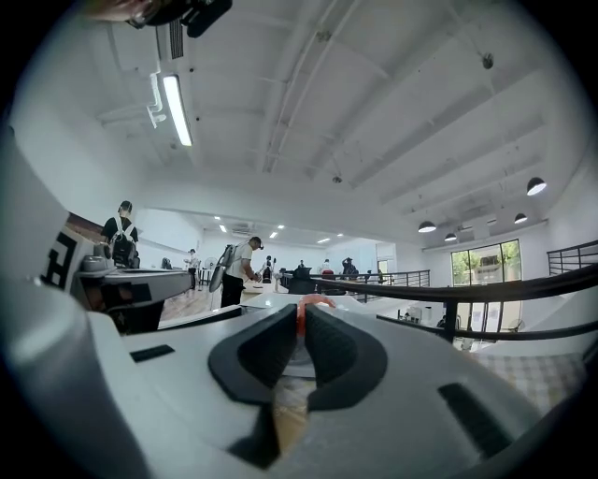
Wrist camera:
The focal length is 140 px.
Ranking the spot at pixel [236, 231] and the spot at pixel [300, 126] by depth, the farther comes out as the spot at pixel [236, 231].
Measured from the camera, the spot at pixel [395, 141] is 7.6 feet away.
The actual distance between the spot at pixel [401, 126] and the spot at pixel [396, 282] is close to 17.0 feet.
